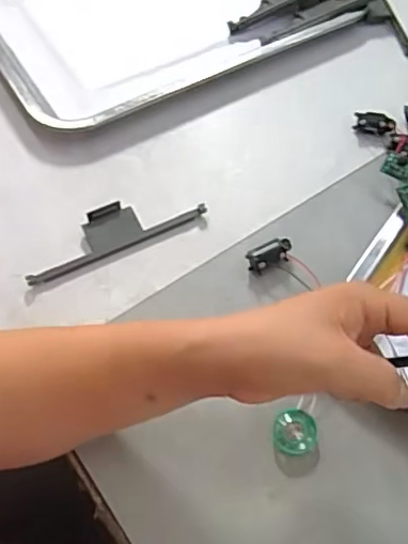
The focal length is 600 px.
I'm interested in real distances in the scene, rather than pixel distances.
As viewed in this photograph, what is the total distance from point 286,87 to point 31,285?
0.936 ft

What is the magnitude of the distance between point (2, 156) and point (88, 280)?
143 mm

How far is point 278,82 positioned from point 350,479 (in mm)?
354

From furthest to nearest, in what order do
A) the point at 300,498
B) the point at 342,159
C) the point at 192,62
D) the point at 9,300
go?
1. the point at 192,62
2. the point at 342,159
3. the point at 9,300
4. the point at 300,498

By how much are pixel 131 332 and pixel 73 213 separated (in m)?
0.17

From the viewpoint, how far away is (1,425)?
1.149ft

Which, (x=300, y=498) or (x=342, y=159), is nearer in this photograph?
(x=300, y=498)

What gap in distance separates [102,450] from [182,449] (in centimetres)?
4.9

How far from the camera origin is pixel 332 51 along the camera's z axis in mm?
565

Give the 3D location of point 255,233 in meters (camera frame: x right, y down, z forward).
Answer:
(0.041, -0.030, 0.463)

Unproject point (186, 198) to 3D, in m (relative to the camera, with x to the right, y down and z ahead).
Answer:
(-0.013, -0.059, 0.479)

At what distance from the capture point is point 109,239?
0.46m

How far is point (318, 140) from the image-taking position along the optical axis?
510mm

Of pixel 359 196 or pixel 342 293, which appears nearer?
pixel 342 293

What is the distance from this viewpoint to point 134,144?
20.18 inches

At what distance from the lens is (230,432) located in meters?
0.38

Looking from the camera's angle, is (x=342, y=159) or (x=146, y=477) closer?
(x=146, y=477)

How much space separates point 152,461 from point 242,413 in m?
0.06

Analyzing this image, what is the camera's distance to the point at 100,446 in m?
0.38

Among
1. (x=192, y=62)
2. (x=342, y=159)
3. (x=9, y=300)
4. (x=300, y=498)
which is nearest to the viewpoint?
(x=300, y=498)

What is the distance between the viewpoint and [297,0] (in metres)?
0.58

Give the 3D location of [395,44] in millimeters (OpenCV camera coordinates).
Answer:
(191, -227, 575)

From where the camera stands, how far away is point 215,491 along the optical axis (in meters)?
0.37
